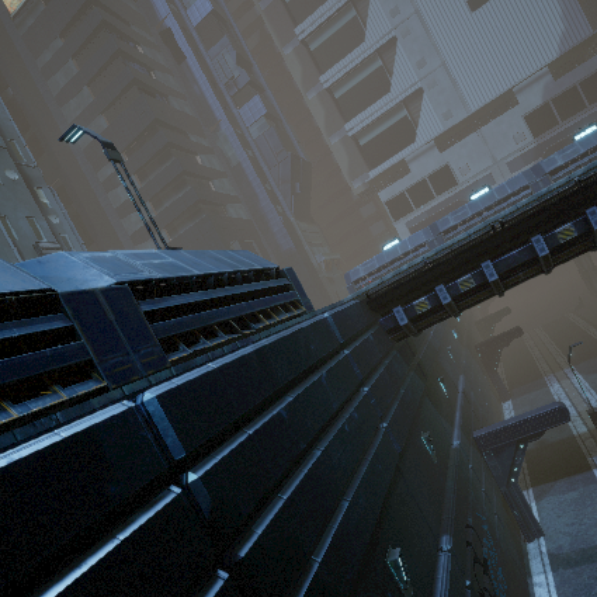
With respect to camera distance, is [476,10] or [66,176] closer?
[66,176]

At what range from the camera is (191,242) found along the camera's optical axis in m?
42.6

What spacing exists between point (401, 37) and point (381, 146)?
35.1 ft

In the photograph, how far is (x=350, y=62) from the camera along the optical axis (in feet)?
172

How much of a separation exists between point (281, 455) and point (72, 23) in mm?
51725

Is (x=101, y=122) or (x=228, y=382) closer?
(x=228, y=382)

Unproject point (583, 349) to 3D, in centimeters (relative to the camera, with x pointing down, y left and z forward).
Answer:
(428, -2372, 3617)

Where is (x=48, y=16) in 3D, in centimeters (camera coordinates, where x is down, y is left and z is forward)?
(-2553, 2282, 4545)

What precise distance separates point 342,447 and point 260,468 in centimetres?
246

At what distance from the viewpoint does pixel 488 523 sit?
43.4ft

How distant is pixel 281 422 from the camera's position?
6282mm

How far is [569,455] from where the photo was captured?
21665 millimetres

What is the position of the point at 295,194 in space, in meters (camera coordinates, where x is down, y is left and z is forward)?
(-11.36, 0.21, 52.07)

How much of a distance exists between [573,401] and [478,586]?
875 inches

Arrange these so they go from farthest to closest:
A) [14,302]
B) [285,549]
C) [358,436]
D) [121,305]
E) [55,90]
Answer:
[55,90] > [358,436] > [121,305] > [285,549] > [14,302]

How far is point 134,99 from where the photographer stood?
43899 millimetres

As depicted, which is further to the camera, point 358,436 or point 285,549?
point 358,436

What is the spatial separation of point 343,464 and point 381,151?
50191mm

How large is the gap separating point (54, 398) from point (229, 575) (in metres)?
2.47

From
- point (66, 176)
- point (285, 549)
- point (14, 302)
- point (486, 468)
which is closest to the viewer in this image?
point (14, 302)

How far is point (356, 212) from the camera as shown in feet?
224

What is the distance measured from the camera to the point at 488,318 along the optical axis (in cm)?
4463

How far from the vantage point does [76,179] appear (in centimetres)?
4407
